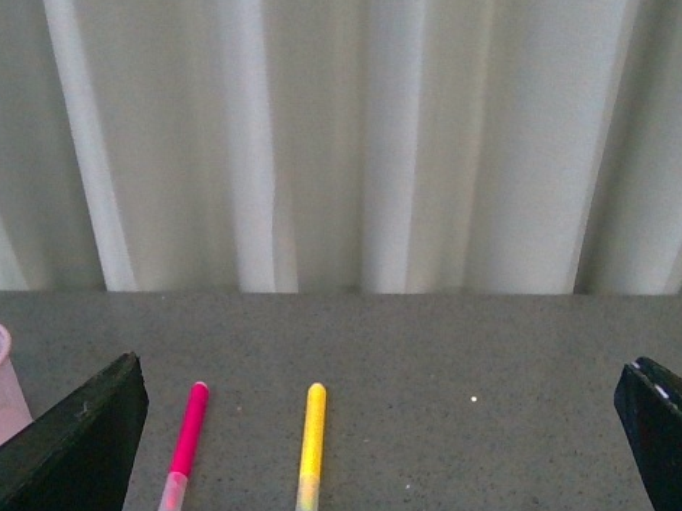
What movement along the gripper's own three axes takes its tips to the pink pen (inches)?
left 4.6, down 11.4 and forward 8.0
